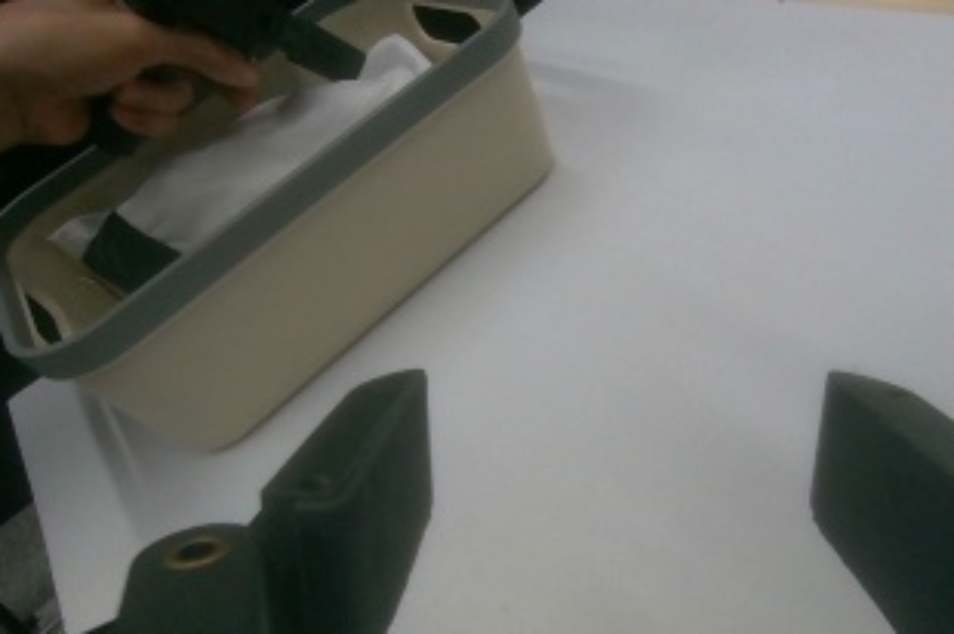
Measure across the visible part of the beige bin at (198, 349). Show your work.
Actual span ≈ 24.2 cm
Edge pixels: (45, 373), (519, 58)
Span in the image = √((519 − 45)² + (373 − 58)²) = 569 px
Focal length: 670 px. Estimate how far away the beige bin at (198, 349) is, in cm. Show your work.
Depth = focal length × actual span ÷ span in the image = 670 × 24.2 ÷ 569 = 28.5 cm
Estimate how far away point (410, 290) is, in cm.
34.0
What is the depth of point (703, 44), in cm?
40.7
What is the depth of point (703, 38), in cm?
41.0
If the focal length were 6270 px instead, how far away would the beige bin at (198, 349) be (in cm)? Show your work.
Depth = focal length × actual span ÷ span in the image = 6270 × 24.2 ÷ 569 = 266.7 cm
